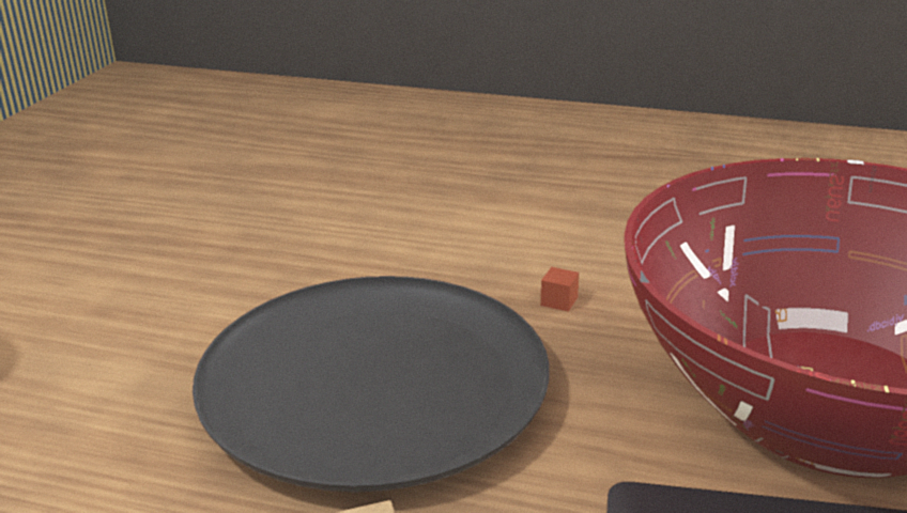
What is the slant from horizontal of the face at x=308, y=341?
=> Roughly 0 deg
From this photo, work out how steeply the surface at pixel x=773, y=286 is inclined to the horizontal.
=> Roughly 50 deg
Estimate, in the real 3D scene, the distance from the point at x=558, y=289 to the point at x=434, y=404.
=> Roughly 13 cm
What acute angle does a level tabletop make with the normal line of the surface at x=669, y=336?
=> Roughly 20 deg
